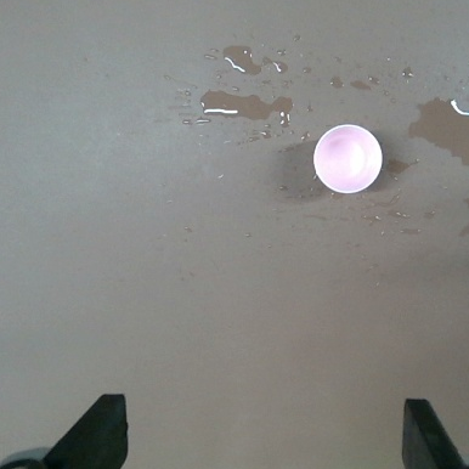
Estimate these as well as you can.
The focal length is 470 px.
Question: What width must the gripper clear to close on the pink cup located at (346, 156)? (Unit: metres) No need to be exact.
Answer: 0.08 m.

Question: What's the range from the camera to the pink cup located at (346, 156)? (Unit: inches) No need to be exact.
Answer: 23 in.

